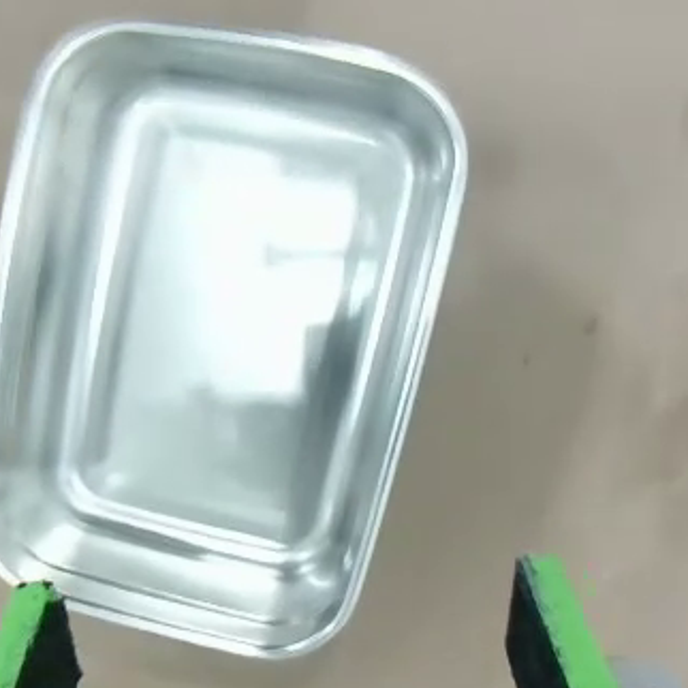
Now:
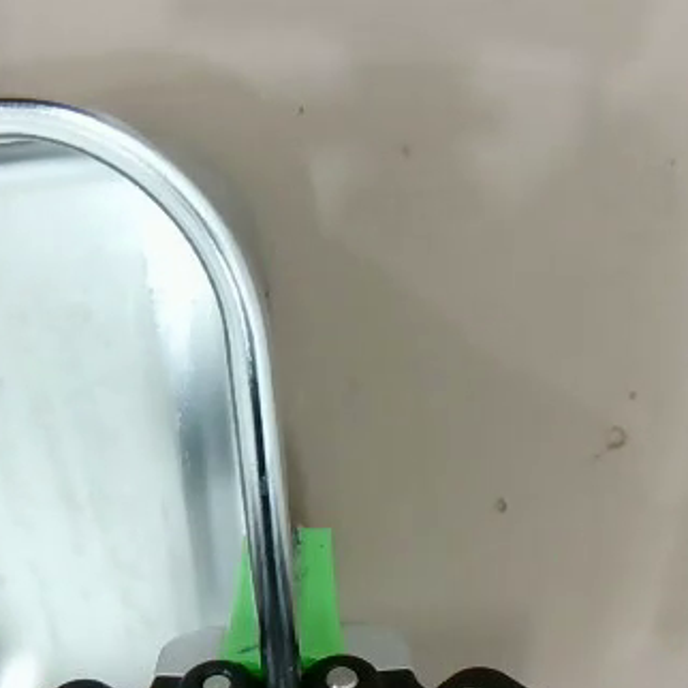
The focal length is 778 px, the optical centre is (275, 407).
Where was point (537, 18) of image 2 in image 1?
[566, 97]
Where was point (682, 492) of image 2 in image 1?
[631, 364]
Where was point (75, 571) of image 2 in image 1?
[266, 372]
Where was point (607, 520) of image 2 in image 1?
[587, 376]
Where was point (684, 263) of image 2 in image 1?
[631, 228]
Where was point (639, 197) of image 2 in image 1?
[609, 190]
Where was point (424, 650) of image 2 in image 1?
[473, 458]
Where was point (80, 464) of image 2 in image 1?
[291, 297]
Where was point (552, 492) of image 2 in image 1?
[556, 352]
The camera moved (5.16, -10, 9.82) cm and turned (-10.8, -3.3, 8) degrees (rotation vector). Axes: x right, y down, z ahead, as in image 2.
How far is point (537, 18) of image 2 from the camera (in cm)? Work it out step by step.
Same point in image 1: (566, 97)
Lens distortion: too large to triangulate
Estimated depth ≈ 11.3 cm
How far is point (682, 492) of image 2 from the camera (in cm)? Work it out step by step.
Same point in image 1: (631, 364)
Lens distortion: too large to triangulate
Estimated depth ≈ 14.7 cm
